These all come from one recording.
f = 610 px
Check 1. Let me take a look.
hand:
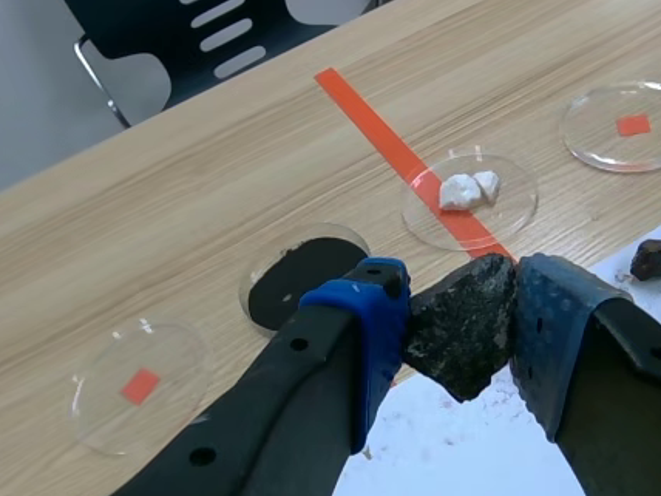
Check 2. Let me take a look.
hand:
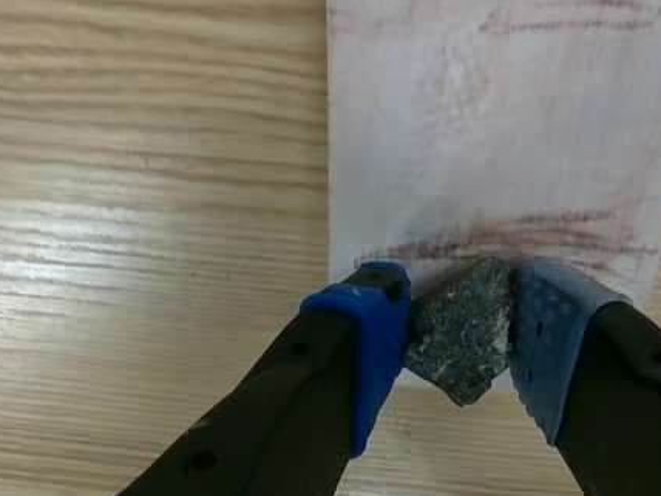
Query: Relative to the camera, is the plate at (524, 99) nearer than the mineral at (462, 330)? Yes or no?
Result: yes
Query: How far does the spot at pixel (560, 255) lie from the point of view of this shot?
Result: 4.2 inches
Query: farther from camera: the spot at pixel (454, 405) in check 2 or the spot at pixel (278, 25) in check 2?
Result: the spot at pixel (454, 405) in check 2
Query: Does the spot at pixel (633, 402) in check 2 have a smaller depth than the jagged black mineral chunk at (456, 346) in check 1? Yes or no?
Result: yes
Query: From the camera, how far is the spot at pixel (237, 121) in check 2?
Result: 4.8 inches
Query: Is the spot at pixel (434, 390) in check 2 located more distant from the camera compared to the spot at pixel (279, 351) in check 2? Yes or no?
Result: yes
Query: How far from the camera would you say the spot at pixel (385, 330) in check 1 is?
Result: 4.7 inches
